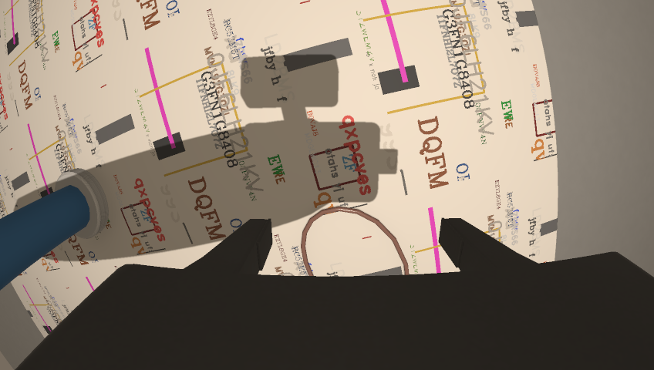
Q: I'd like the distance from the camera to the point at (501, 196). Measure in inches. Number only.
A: 11.9
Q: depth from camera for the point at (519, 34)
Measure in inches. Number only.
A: 10.0
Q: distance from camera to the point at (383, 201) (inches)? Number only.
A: 12.2
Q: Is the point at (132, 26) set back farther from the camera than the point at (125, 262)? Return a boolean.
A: false
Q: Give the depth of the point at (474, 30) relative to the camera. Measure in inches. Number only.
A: 10.1
